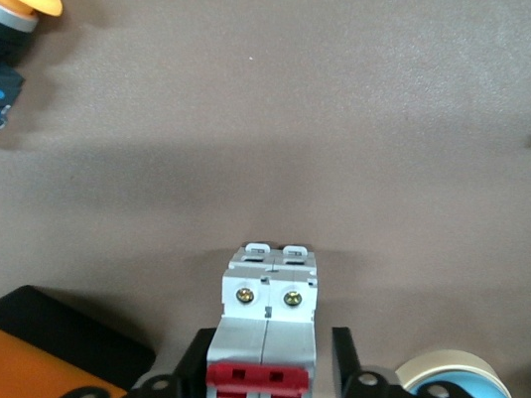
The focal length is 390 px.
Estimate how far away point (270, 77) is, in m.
0.167
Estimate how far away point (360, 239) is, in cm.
18.1
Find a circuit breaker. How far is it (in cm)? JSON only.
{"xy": [262, 351], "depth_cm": 12.6}
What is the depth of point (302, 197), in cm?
17.8
